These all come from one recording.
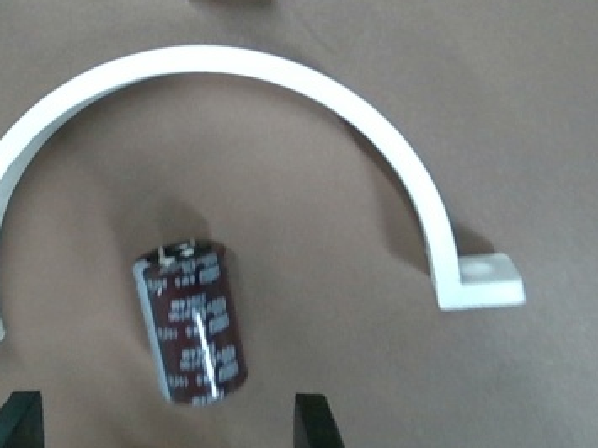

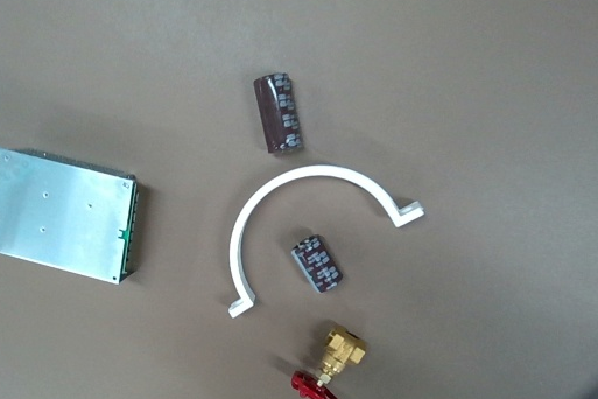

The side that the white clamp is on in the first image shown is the left.
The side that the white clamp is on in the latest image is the right.
